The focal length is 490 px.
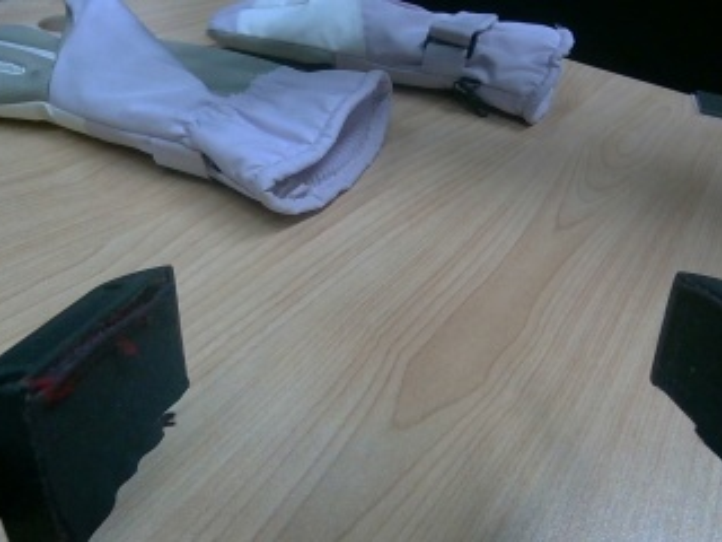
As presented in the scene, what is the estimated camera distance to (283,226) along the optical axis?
0.665 feet

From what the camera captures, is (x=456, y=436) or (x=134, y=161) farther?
(x=134, y=161)

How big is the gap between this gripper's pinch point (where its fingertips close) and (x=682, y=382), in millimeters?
53

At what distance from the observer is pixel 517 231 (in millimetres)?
213

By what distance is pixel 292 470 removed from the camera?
125 millimetres

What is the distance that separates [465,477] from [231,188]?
15.7 cm

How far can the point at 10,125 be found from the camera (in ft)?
0.820

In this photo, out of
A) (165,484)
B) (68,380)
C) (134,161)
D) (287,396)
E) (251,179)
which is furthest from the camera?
(134,161)

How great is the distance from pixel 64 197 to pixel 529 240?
19.9 centimetres

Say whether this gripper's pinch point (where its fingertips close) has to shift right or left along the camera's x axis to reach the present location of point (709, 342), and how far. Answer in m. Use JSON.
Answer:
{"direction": "right", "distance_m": 0.042}

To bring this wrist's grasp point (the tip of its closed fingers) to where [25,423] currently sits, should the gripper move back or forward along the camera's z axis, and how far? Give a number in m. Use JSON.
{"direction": "back", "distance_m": 0.057}

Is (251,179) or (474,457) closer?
(474,457)

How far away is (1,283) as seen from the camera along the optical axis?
16.8cm

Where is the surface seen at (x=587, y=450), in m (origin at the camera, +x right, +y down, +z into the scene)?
(0.064, 0.050, 0.135)

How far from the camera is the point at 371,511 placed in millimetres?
119

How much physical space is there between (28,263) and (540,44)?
0.291 m

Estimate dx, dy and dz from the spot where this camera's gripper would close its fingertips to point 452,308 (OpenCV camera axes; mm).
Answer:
(20, 7, 62)

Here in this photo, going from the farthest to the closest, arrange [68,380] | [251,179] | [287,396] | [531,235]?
[531,235] → [251,179] → [287,396] → [68,380]

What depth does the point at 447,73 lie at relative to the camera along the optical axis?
0.297 meters

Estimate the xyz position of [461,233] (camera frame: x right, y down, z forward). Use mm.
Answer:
(43, -16, 209)

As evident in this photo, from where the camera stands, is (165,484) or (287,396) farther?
(287,396)

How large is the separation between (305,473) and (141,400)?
0.062 metres

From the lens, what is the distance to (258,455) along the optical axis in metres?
0.128

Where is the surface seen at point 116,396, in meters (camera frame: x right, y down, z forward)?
(-0.034, 0.018, 0.069)

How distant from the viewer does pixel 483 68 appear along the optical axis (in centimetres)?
28.8

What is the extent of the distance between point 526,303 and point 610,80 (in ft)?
0.911

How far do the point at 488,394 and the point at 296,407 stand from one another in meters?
0.058
